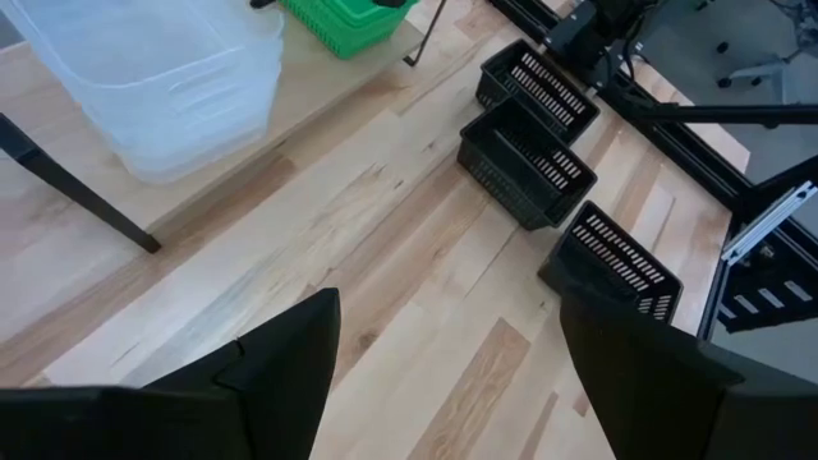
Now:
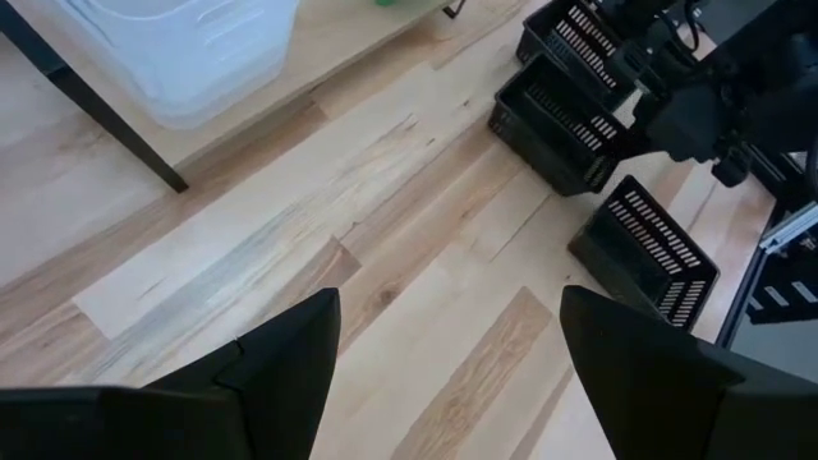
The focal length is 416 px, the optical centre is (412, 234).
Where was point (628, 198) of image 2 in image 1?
[589, 222]
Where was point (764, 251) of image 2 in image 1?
[727, 262]
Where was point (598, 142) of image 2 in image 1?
[561, 177]
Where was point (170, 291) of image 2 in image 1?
[146, 354]
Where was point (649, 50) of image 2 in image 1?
[599, 83]
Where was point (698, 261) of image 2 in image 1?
[662, 276]
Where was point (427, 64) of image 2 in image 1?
[391, 111]
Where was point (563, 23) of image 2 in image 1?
[517, 69]
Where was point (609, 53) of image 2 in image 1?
[561, 94]
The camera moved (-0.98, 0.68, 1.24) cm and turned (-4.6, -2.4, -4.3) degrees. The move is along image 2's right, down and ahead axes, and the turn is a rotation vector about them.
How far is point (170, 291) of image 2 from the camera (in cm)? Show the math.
In image 1: (146, 354)
Lens distortion: small
Without the rotation = (146, 354) rotated by (4.6, 2.4, 4.3) degrees = (168, 297)
Shift in y = 297 - 291 = 6 px, too small to triangulate
Depth by eye ≈ 33.2 cm
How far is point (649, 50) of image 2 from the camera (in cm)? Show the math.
In image 1: (599, 83)
Lens distortion: small
Without the rotation = (599, 83) rotated by (4.6, 2.4, 4.3) degrees = (640, 56)
Shift in x = 640 - 649 = -9 px, too small to triangulate
Depth by eye ≈ 63.0 cm
